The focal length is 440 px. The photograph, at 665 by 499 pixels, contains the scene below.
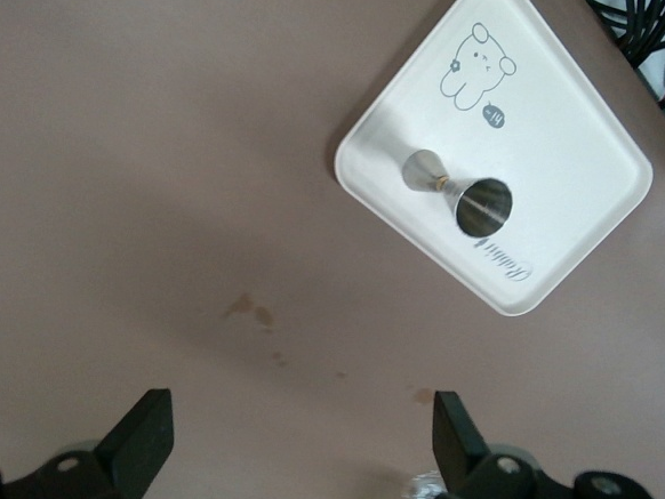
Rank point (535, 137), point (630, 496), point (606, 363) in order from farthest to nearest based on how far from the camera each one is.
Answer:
point (606, 363), point (535, 137), point (630, 496)

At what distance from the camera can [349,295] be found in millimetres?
472

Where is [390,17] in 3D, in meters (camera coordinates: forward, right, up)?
(0.365, 0.048, 0.192)

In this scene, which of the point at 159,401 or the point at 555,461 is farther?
the point at 555,461

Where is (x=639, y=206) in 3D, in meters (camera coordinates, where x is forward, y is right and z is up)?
(0.500, 0.348, 0.049)

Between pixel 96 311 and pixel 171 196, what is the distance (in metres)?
0.138

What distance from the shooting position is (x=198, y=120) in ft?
1.205

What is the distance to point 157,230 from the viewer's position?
399 mm

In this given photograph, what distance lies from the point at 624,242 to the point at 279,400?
0.445 meters

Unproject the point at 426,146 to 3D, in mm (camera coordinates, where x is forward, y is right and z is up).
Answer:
(416, 88, 97)

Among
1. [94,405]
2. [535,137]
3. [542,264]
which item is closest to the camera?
[535,137]

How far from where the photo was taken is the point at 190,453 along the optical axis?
52.0 centimetres

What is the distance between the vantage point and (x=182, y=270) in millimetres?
420

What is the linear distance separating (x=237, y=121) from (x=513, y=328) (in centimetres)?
40.1

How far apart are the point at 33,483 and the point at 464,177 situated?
411 millimetres

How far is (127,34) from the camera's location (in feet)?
1.087

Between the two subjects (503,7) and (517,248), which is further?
(517,248)

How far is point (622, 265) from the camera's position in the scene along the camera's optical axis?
0.533 metres

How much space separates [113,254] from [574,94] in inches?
18.08

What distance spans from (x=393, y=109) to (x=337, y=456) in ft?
1.428

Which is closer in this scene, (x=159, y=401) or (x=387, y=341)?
(x=159, y=401)

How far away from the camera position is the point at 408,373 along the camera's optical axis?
21.16 inches

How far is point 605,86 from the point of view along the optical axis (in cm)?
42.9
